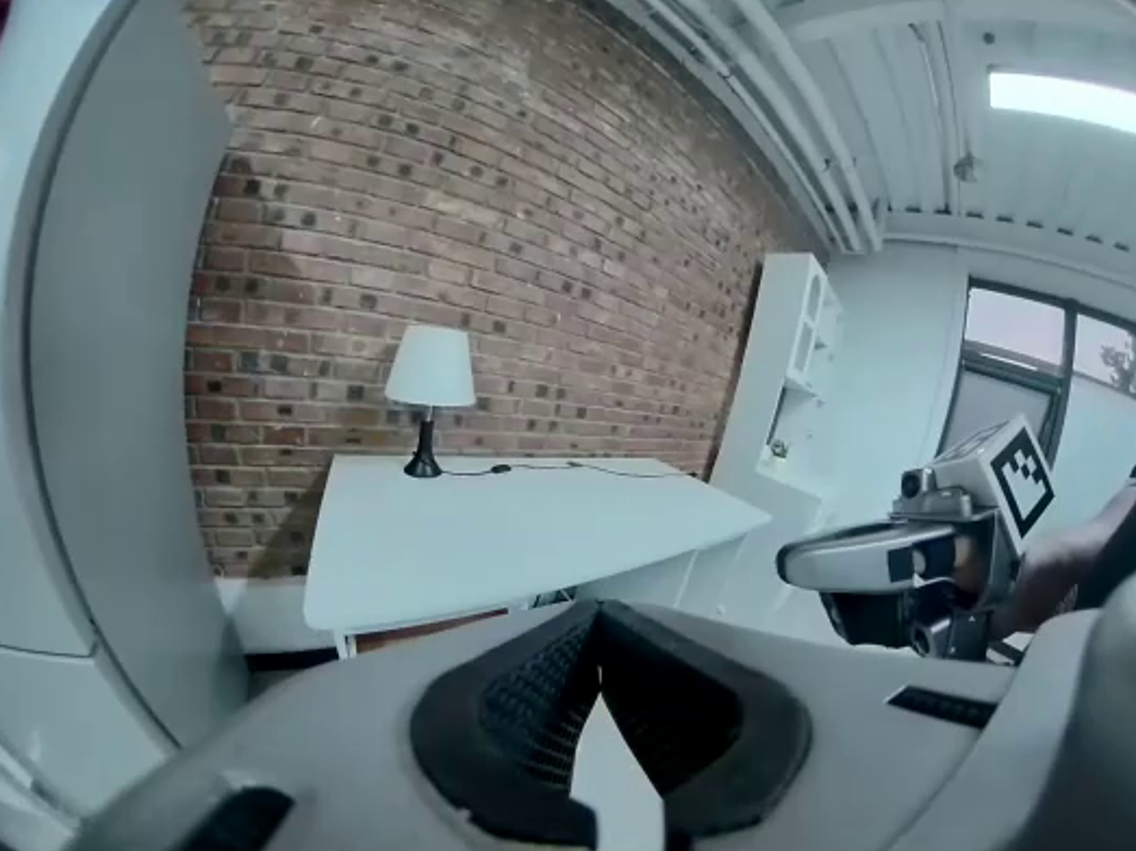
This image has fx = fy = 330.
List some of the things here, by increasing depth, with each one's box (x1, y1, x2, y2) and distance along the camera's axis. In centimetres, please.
white table lamp: [384, 326, 476, 478]; 67.9 cm
white shelf unit: [680, 254, 843, 634]; 182.4 cm

